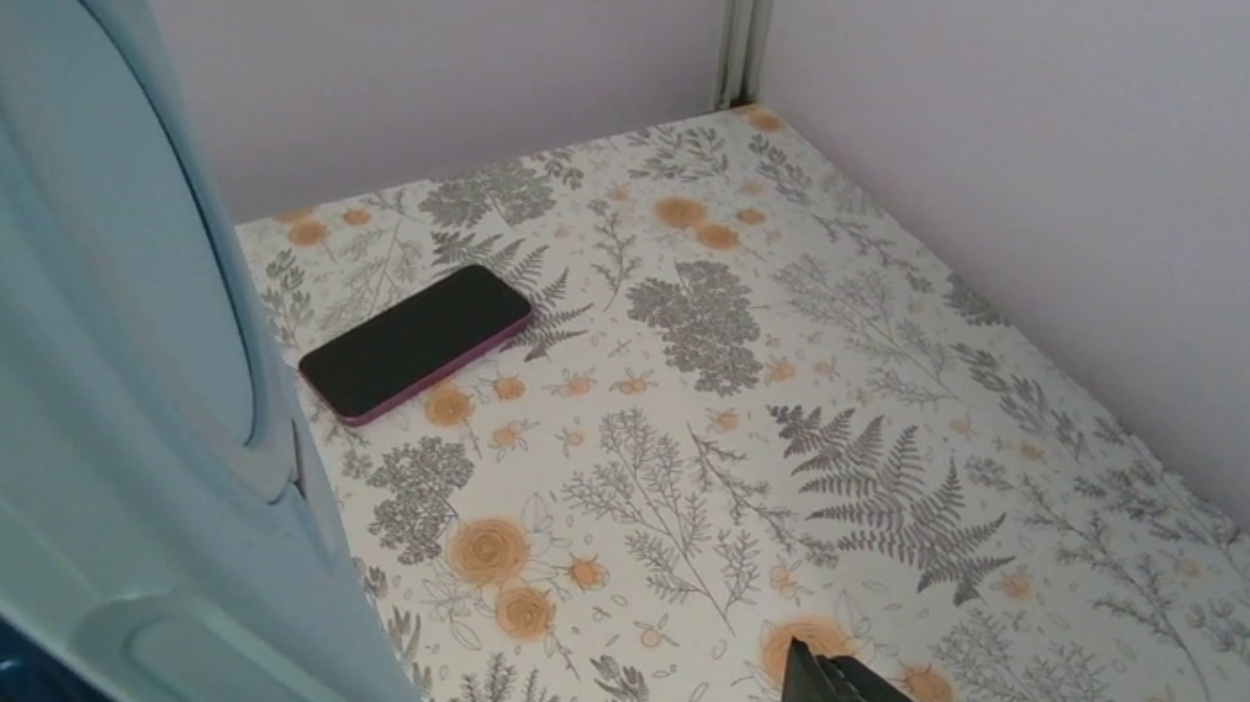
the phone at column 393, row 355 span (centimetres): 15
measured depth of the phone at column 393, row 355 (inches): 19
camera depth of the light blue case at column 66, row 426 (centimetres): 4
